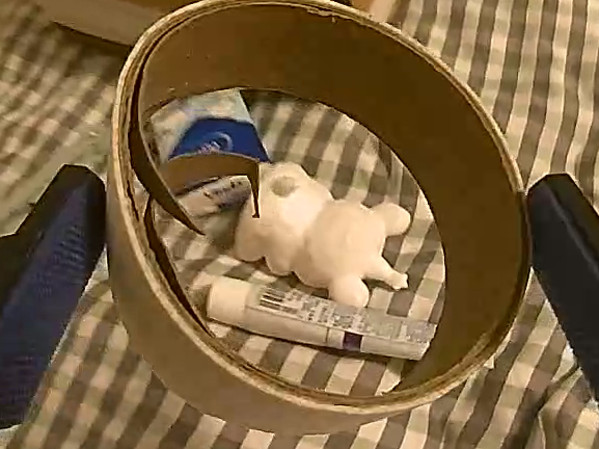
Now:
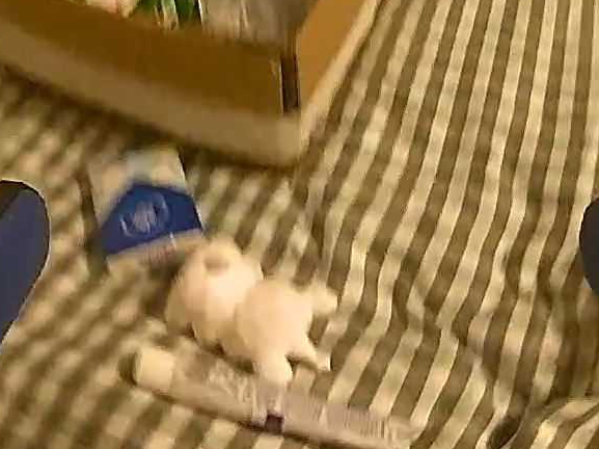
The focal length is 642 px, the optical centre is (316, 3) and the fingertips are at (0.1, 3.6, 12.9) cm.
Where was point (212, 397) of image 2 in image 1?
[287, 324]
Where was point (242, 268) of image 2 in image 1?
[310, 191]
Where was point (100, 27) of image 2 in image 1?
out of view
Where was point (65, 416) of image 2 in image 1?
[139, 360]
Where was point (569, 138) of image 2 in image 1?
out of view
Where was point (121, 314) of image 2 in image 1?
[192, 252]
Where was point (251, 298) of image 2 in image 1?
[322, 221]
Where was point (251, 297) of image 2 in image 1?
[322, 220]
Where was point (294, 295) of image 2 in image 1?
[365, 216]
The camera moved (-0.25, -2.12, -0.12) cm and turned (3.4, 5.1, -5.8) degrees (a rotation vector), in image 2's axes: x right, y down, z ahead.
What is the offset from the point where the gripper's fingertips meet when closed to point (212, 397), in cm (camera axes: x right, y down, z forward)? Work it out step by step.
In image 1: (287, 324)
Lens distortion: too large to triangulate
Estimated depth ≈ 21.2 cm
Right of the camera ≈ -4.0 cm
Down from the camera ≈ 15.2 cm
From the fingertips = (right, down, depth) - fingertips = (-4.0, 15.2, 21.2) - (0.1, 3.6, 12.9) = (-4.1, 11.6, 8.3) cm
Would the fingertips close on that exact spot? no
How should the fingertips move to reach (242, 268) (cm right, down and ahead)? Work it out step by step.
In image 1: (310, 191)
Lens distortion: too large to triangulate
Estimated depth ≈ 25.9 cm
Right of the camera ≈ -3.2 cm
Down from the camera ≈ 11.4 cm
From the fingertips = (right, down, depth) - fingertips = (-3.2, 11.4, 25.9) - (0.1, 3.6, 12.9) = (-3.3, 7.8, 13.0) cm
Would the fingertips close on that exact spot? no
